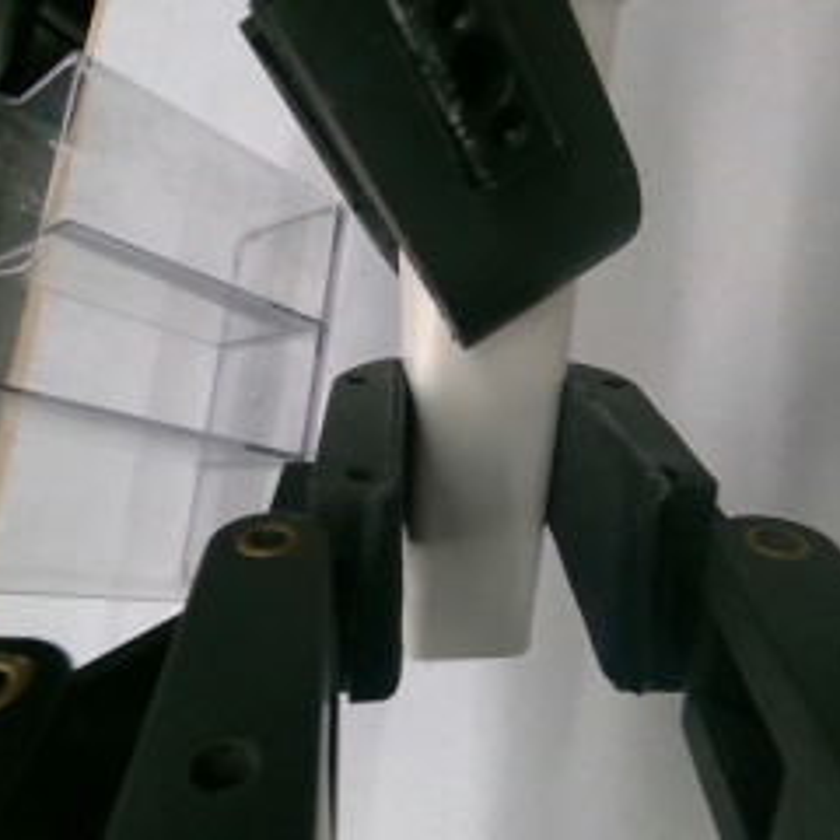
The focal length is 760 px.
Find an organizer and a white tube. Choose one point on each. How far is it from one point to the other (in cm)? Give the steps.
Organizer: at (85, 404), depth ≈ 17.7 cm
White tube: at (484, 390), depth ≈ 9.2 cm
Offset in the image plane ≈ 8.7 cm
Depth offset = 17.7 - 9.2 = 8.5 cm
Total distance = sqrt(offset in the image plane^2 + depth offset^2) = sqrt(8.7^2 + 8.5^2) = 12.2 cm
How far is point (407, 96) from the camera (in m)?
0.069
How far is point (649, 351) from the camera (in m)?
0.161
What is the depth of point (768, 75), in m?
0.157
